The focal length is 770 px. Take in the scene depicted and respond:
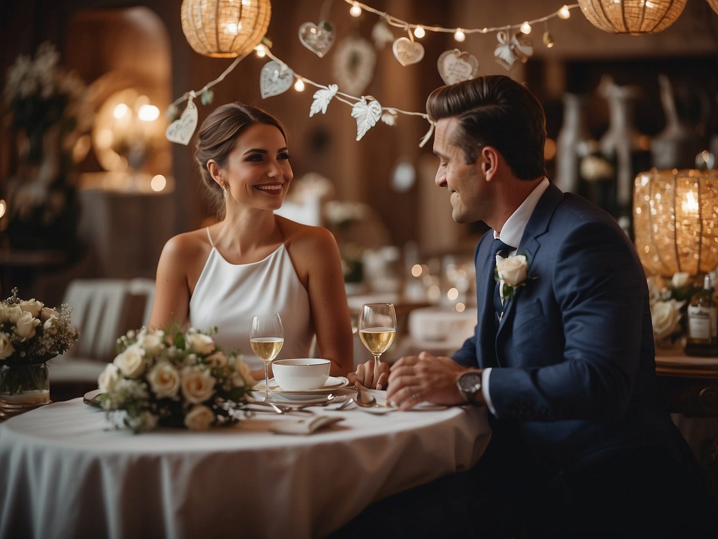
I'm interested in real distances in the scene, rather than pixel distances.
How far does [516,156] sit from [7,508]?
4.96 feet

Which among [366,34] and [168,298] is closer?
[168,298]

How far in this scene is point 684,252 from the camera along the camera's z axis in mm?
2893

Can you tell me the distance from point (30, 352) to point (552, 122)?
29.3 feet

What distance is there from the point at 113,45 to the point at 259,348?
665 centimetres

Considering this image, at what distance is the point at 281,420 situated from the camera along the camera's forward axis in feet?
5.89

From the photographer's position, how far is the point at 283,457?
1572mm

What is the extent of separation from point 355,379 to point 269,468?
2.26ft

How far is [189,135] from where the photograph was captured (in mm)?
2735

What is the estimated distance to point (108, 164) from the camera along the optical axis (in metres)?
8.10

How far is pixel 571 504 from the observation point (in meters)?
1.96

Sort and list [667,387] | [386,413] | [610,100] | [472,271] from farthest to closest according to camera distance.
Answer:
[610,100] → [472,271] → [667,387] → [386,413]

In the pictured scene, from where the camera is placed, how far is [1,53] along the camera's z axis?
680 cm

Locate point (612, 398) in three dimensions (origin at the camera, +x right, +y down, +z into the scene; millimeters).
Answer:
(594, 301, 1799)

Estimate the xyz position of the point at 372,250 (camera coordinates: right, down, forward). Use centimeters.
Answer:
(14, -19, 780)

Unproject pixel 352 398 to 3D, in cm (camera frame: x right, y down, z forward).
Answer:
(-2, 34, 204)

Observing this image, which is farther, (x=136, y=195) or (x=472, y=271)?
(x=136, y=195)

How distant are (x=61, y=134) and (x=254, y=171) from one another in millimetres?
4467

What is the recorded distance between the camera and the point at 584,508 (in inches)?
76.8

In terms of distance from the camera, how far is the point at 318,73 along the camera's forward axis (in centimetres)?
919

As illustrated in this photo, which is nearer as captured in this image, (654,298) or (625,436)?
(625,436)

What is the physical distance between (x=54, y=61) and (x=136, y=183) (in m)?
1.36

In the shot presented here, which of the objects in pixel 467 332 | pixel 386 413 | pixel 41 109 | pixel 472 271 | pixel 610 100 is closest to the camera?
pixel 386 413
